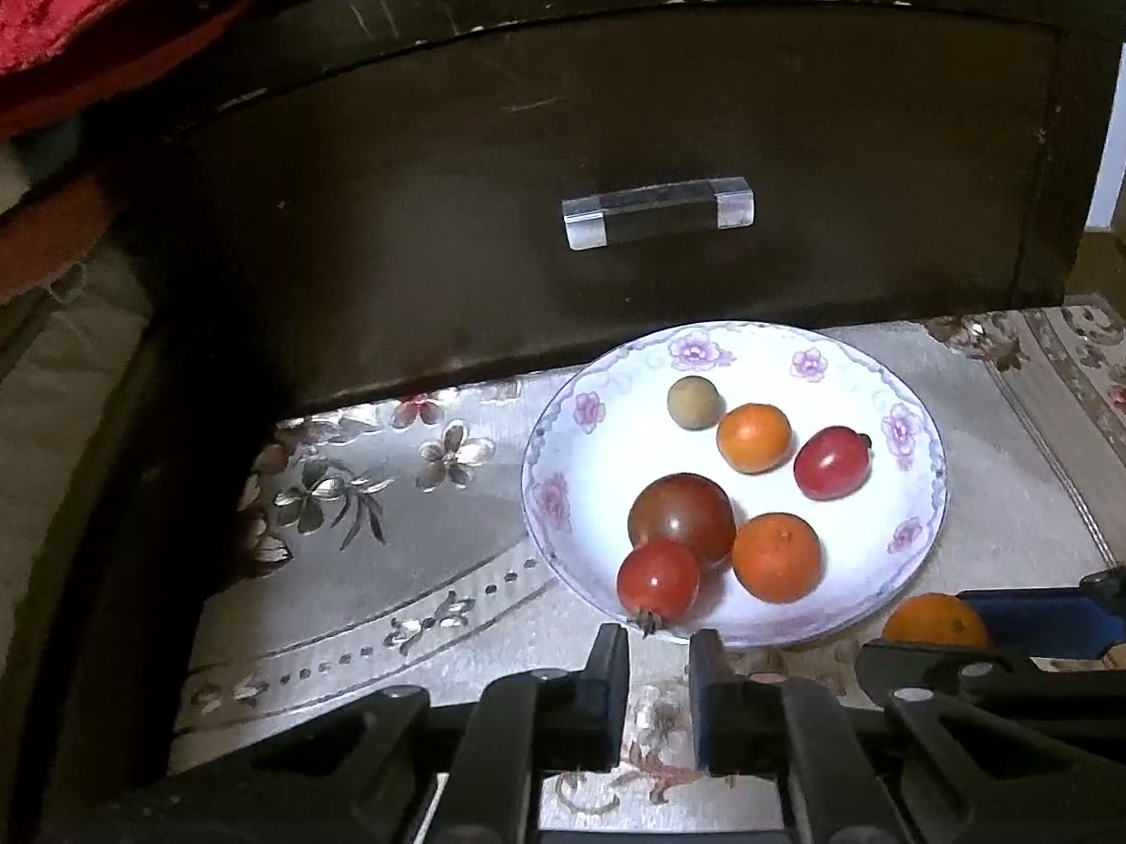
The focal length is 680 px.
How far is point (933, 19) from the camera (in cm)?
24.5
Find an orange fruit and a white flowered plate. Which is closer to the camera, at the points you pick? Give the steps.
Orange fruit: at (775, 550), depth: about 24.7 cm
White flowered plate: at (604, 435), depth: about 31.8 cm
Compare the depths: 24.7 < 31.8
Answer: orange fruit
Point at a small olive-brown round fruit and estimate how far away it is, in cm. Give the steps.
Pixel: (695, 402)
Edge pixels: (666, 402), (723, 402)
Apparent size = 723 - 666 = 57 px
Actual size: about 2.7 cm
Depth = focal length * actual size / apparent size = 680 * 2.7 / 57 = 32.2 cm
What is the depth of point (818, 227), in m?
0.33
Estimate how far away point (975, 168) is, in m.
0.31
